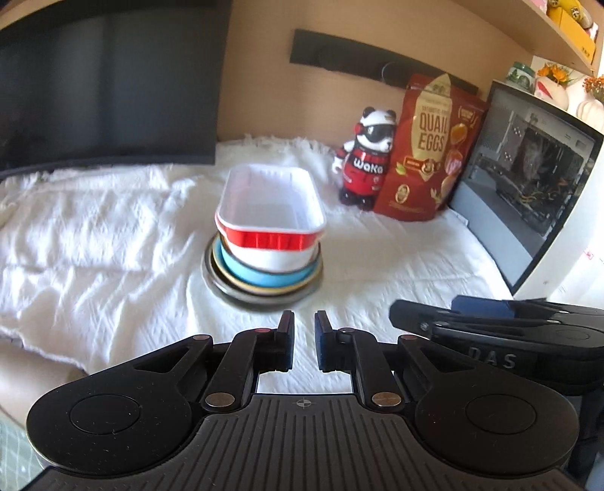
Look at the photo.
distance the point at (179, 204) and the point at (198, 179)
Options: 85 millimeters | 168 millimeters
85 millimeters
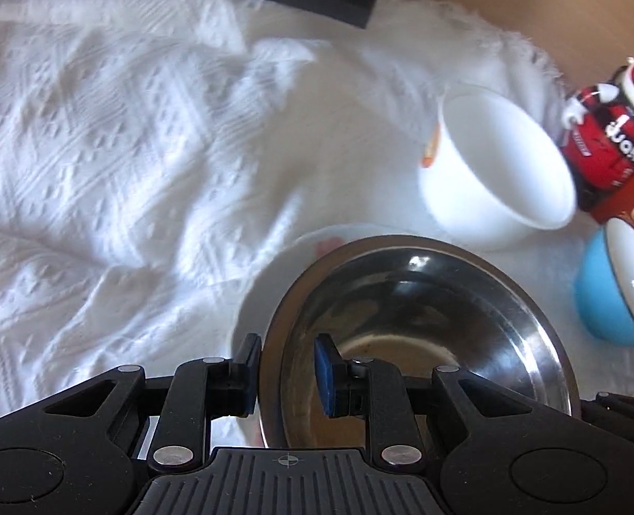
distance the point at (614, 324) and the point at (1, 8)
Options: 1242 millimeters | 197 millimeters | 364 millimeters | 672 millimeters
672 millimeters
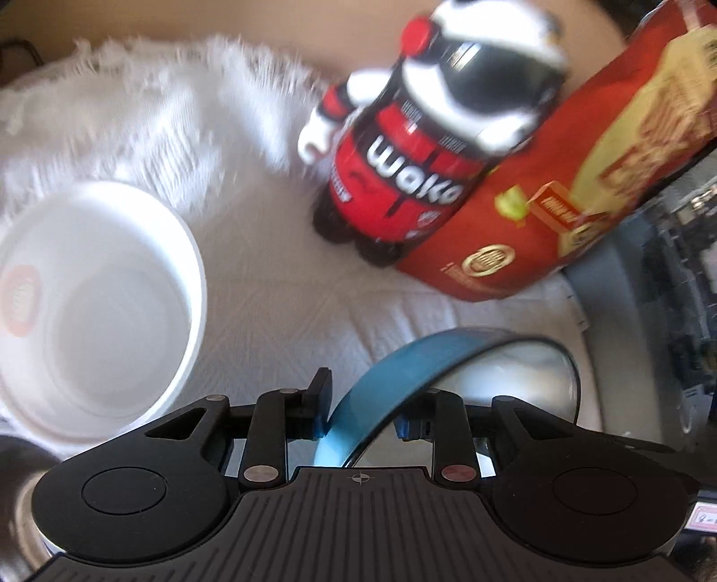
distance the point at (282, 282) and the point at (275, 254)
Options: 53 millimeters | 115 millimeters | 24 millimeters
24 millimeters
